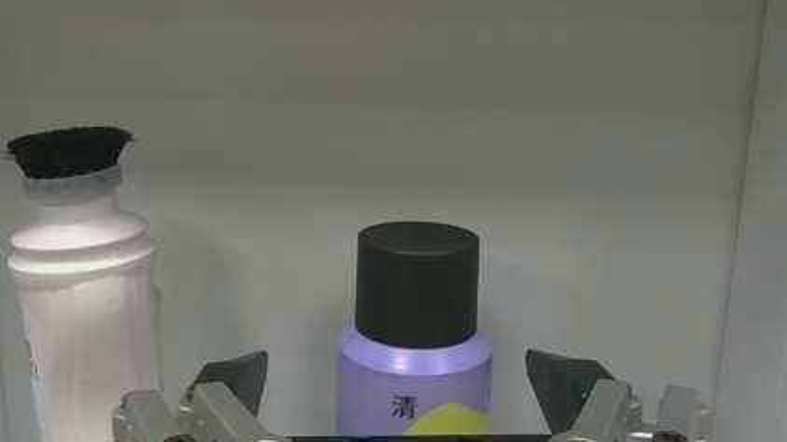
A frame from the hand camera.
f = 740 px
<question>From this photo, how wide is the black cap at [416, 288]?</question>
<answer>I'd put it at 3.2 cm.</answer>
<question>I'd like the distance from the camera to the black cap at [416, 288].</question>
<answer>It's about 18.9 cm away.</answer>
